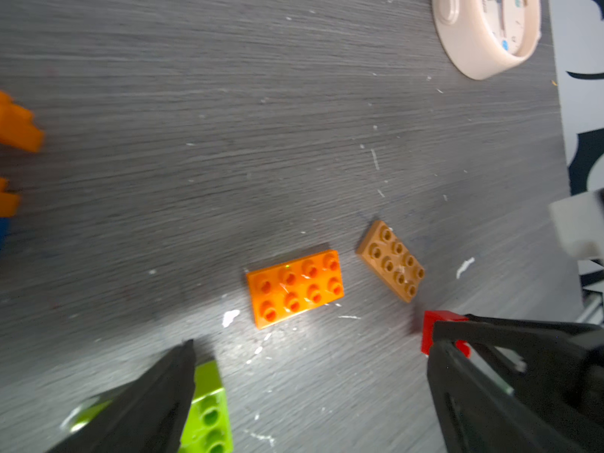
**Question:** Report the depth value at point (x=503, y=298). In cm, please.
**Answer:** 29.9 cm.

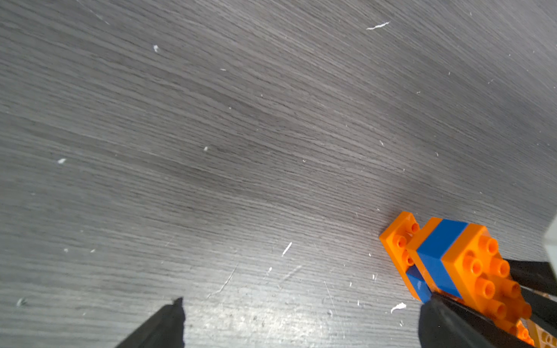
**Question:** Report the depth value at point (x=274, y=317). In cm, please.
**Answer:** 16.8 cm.

